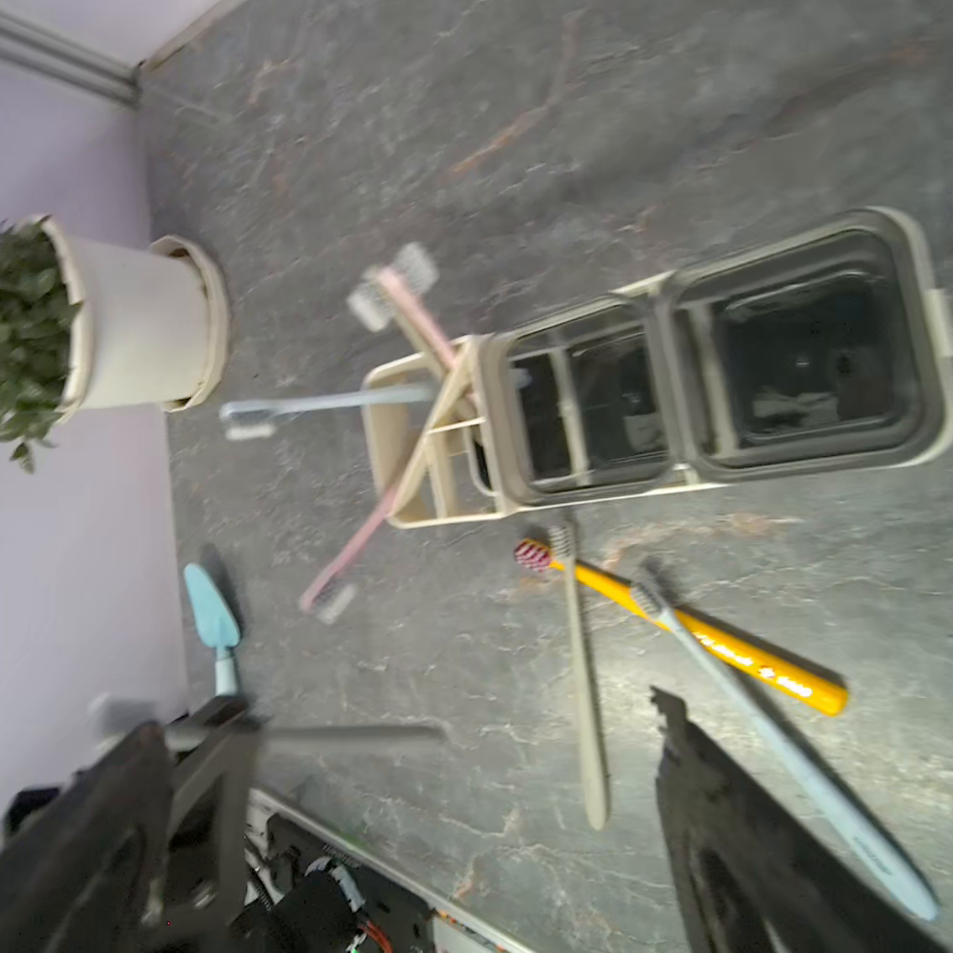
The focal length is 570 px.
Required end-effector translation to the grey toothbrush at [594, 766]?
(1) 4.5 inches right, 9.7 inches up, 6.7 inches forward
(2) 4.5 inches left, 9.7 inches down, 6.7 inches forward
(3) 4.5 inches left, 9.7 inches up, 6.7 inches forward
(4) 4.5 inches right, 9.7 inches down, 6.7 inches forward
(4) 4.5 inches right, 9.7 inches down, 6.7 inches forward
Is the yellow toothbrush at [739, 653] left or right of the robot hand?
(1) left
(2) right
(2) right
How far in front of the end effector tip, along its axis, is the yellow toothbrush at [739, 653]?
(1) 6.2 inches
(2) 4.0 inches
(1) 6.2 inches
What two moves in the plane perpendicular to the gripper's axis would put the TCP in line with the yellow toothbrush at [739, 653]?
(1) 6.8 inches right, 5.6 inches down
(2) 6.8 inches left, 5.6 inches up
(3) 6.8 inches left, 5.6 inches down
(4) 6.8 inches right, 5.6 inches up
(1) 6.8 inches right, 5.6 inches down
